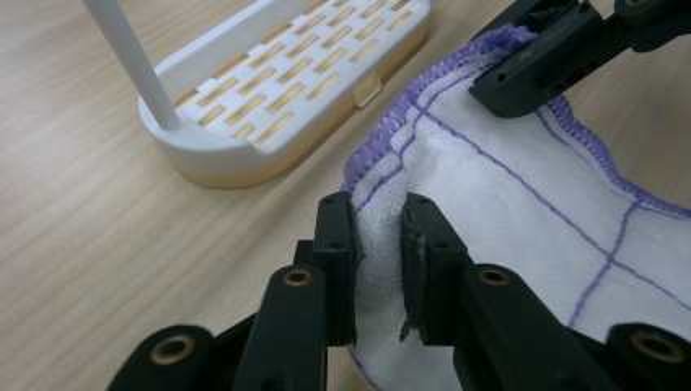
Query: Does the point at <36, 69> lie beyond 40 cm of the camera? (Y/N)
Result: N.
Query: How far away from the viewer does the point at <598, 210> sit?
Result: 12.2 cm.
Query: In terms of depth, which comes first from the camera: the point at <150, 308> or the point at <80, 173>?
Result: The point at <150, 308>.
